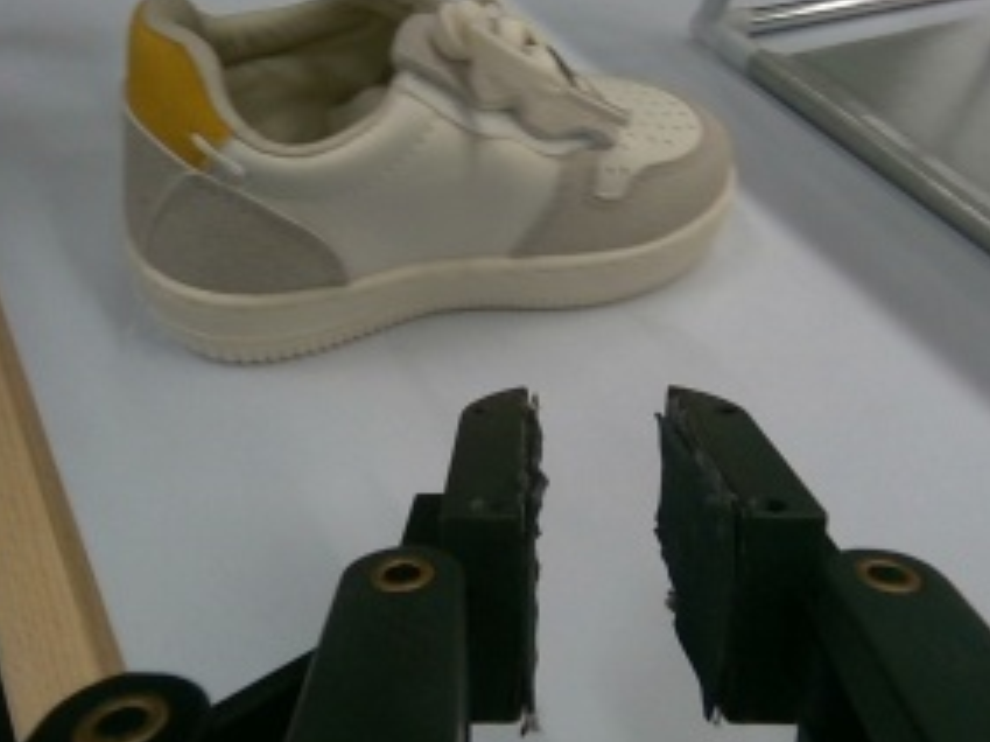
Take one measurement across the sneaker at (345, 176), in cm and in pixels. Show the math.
Real span ~ 14.9 cm
Opposite edges: (127, 176), (732, 176)
Span in pixels = 732 - 127 = 605 px
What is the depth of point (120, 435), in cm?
17.0
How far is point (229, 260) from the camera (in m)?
0.160
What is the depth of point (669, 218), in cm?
19.8
